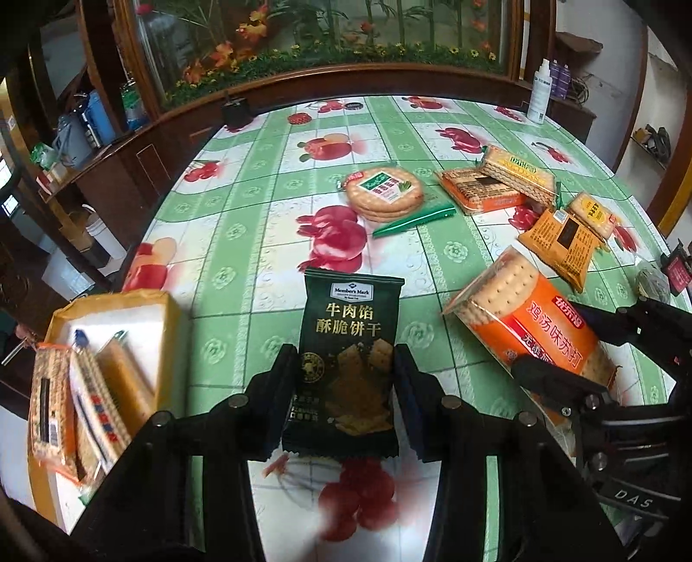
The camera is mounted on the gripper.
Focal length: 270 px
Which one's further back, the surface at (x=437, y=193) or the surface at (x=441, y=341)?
The surface at (x=437, y=193)
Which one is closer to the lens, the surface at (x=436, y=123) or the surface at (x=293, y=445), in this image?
The surface at (x=293, y=445)
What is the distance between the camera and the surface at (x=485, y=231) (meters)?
~0.218 m
